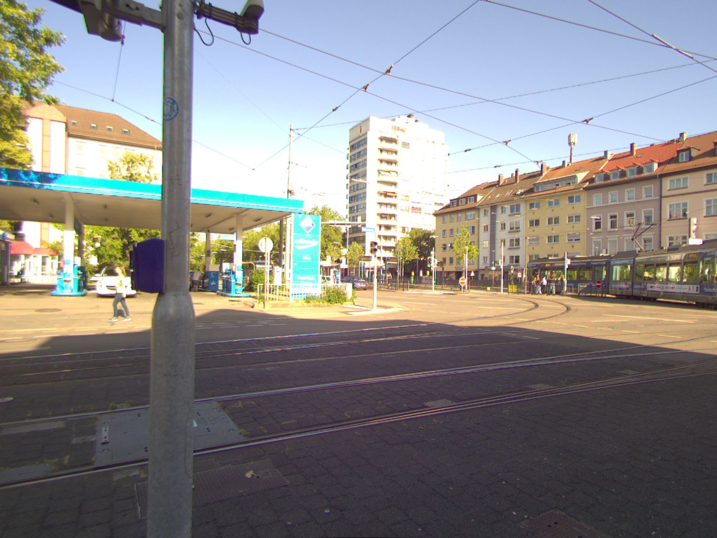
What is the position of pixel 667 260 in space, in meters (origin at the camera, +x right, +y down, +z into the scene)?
(18.66, -0.48, 26.37)

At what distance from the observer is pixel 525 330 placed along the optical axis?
10679mm

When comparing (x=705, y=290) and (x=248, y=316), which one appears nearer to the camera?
(x=248, y=316)

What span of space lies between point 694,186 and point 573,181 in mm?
15917

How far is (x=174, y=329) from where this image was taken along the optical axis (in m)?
10.9

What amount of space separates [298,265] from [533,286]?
25825mm

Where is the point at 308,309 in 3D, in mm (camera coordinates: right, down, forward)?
(-1925, 1494, 17156)

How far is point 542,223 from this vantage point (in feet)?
226

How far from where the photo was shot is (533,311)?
16337 mm

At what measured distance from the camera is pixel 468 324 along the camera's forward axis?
38.6 ft

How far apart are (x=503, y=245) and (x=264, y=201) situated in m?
60.5

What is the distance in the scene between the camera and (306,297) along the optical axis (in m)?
18.9

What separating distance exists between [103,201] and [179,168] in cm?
2496

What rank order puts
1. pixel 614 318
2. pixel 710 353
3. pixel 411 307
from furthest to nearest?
1. pixel 411 307
2. pixel 614 318
3. pixel 710 353

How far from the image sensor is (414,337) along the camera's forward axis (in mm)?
9397

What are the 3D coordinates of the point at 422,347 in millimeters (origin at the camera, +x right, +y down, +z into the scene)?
(1184, 1397, 8182)

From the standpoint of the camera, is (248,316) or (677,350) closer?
(677,350)

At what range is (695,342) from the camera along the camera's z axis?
361 inches

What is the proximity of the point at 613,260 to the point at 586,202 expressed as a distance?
3257 cm

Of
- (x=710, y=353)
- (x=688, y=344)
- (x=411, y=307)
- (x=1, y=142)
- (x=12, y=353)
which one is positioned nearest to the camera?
(x=12, y=353)

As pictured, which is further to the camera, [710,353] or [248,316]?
[248,316]

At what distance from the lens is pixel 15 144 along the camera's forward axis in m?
45.1

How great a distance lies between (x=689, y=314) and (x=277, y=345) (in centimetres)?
1540
